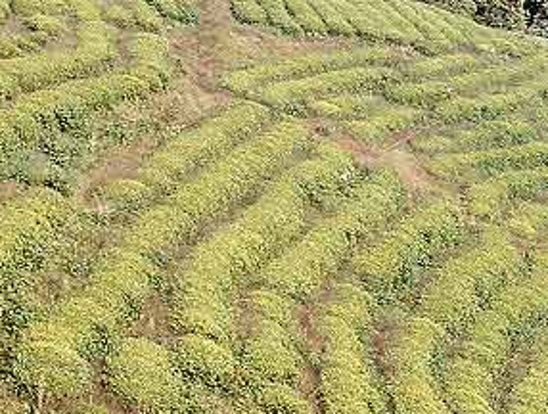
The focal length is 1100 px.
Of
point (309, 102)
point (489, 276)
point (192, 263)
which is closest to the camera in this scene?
point (192, 263)

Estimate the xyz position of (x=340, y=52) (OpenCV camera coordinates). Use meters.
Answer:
(2.77, -6.48, 46.40)

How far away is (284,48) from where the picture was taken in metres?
45.4

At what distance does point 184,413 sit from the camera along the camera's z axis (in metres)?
23.1

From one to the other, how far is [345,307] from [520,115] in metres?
19.8

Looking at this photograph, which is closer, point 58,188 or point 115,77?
point 58,188

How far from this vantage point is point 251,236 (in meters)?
29.8

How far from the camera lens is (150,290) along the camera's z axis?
26.6 m

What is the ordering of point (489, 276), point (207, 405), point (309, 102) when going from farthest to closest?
point (309, 102) > point (489, 276) > point (207, 405)

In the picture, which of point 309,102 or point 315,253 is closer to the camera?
point 315,253

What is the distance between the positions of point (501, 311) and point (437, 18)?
87.2 ft

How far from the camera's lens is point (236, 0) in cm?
4836

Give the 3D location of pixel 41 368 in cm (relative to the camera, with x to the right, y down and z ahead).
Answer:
(-473, 329, 2232)

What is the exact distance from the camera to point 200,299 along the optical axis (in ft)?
87.2

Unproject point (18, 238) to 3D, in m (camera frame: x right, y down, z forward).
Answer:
(-5.96, 0.74, 25.56)

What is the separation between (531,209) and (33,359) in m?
21.6

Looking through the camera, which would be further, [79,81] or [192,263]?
[79,81]

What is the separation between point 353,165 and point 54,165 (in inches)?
427

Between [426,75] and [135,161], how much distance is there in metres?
18.3

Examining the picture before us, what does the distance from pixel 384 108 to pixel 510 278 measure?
413 inches

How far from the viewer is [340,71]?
145 ft

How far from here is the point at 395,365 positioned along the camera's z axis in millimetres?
27908

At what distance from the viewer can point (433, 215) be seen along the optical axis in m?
35.4
